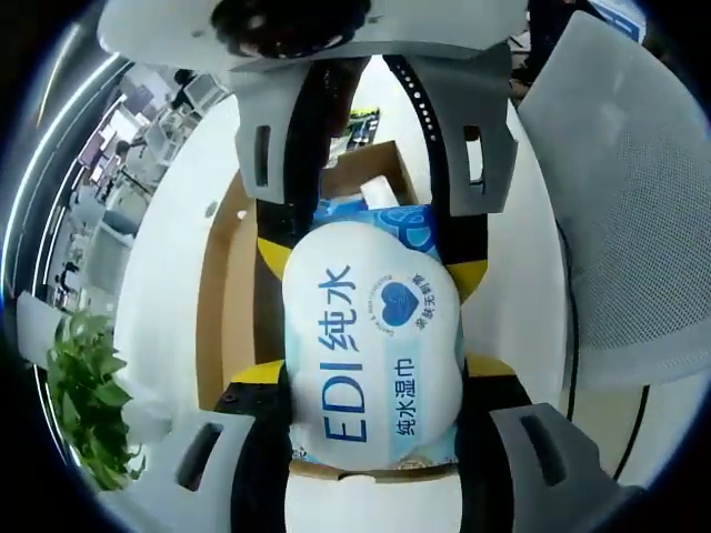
Given 0.3m, is point [376, 67] nearer the camera than that?
A. Yes
B. No
B.
If I'm looking through this camera, how far away is point [510, 414]?
A. 0.051m
B. 0.210m
C. 0.103m
D. 0.427m
A.
Depth of point [417, 448] from the viewer?
A. 0.016m
B. 0.008m
C. 0.033m
D. 0.069m
D.
How far is point [532, 174] from me, looking through this camera?
A. 0.039m
B. 0.256m
C. 0.136m
D. 0.072m
B.
Estimate the distance from the camera to point [317, 232].
A. 0.105m
B. 0.179m
A.
Does point [406, 182] fall at a range of less than 0.6m from the camera?
A. No
B. Yes
B.
